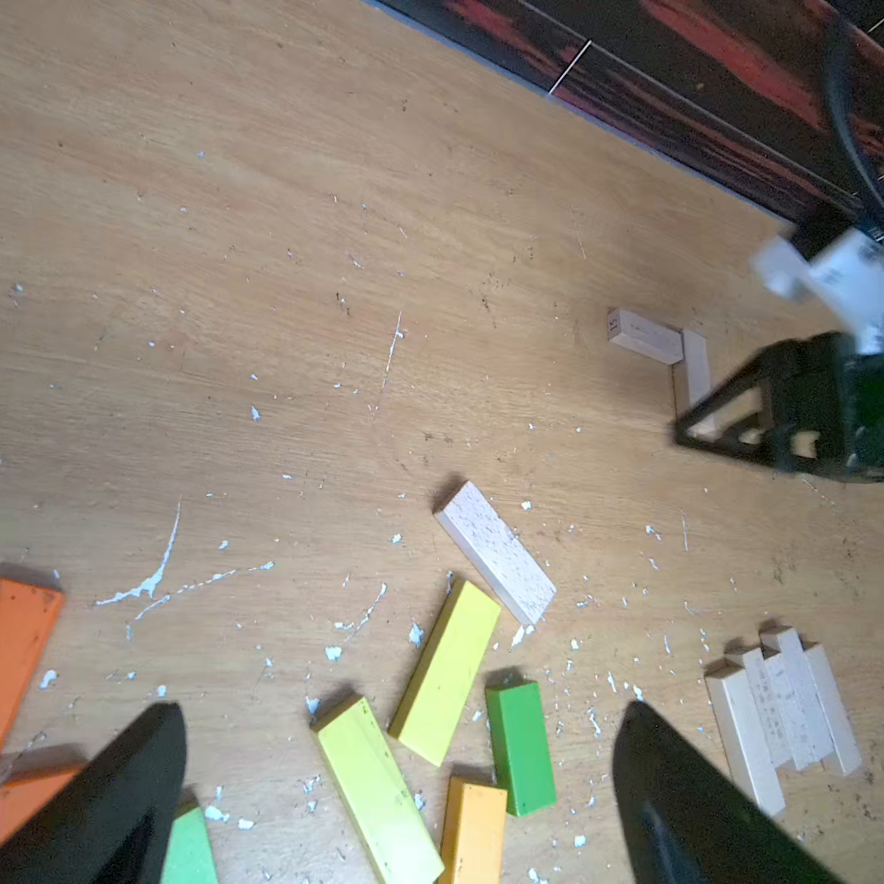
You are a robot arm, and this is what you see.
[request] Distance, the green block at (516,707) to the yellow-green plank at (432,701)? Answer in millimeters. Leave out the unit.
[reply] 55
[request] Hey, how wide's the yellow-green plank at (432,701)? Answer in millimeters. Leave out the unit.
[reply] 33
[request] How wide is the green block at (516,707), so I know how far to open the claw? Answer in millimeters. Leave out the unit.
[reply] 33
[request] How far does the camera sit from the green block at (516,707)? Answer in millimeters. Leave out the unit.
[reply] 287
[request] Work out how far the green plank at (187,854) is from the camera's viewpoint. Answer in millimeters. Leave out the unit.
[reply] 208
